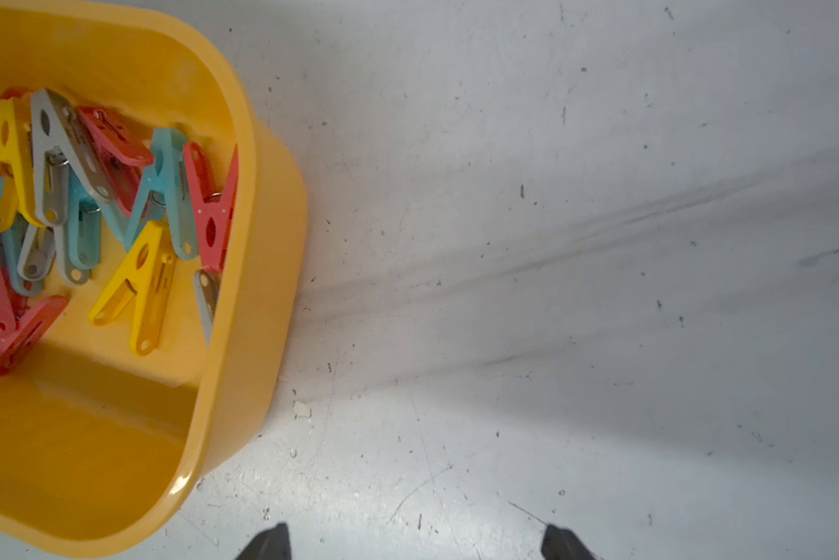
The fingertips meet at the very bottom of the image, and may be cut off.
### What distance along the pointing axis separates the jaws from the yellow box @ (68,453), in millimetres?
74

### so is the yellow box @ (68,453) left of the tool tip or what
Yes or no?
Yes

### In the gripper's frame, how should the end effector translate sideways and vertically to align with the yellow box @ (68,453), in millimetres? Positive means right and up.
-151, -45

